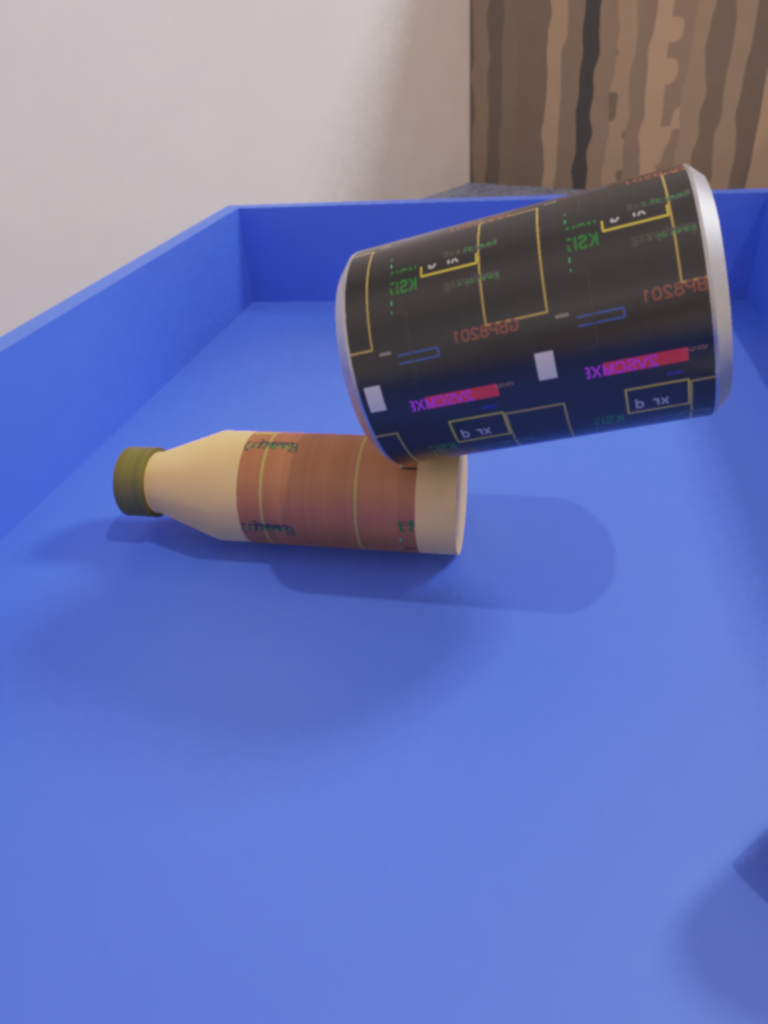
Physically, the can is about 109 millimeters in length.
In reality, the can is 71 millimeters wide.
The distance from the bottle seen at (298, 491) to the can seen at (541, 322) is 115 millimeters.
